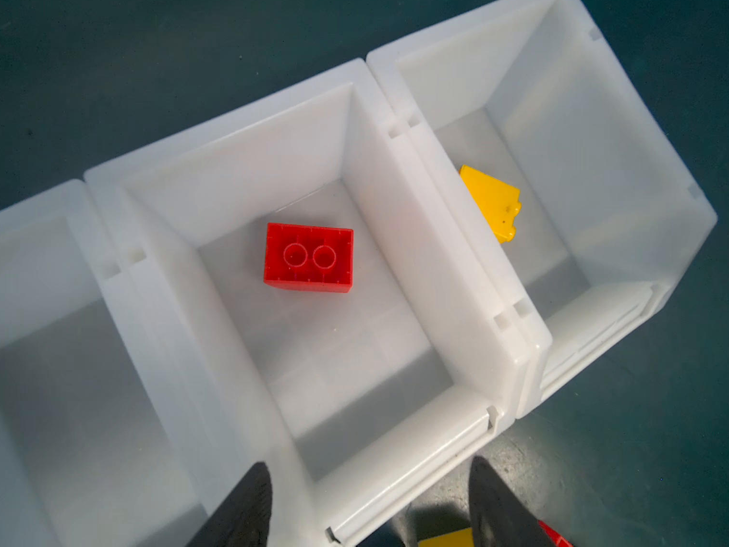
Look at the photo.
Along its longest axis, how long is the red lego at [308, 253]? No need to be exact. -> 0.05 m
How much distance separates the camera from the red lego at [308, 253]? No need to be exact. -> 0.18 m
